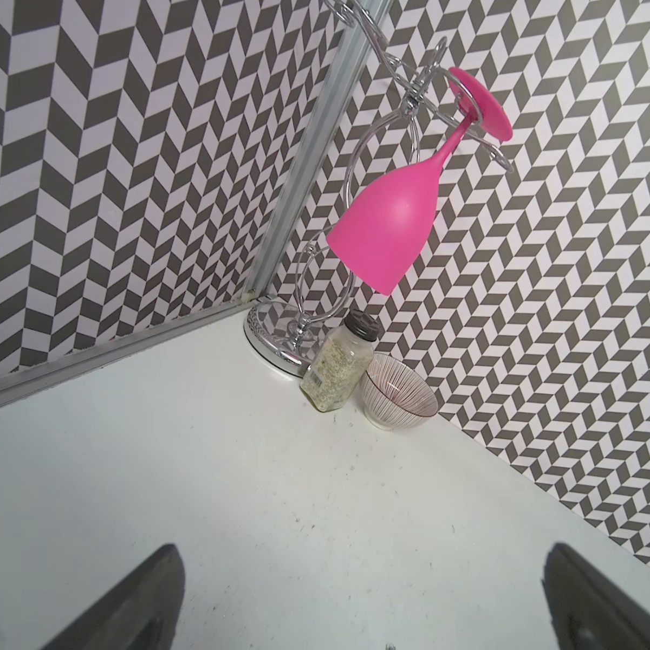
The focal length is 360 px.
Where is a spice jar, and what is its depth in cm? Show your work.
Position in the image: (332, 377)
Opposite edges: (320, 348), (362, 373)
Apparent size = √((362 − 320)² + (373 − 348)²) = 49 px
True size ≈ 5.5 cm
Depth = focal length × true size / apparent size = 360 × 5.5 / 49 = 40.4 cm
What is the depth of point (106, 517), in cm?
23.8
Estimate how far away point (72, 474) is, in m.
0.25
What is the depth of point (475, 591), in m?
0.36
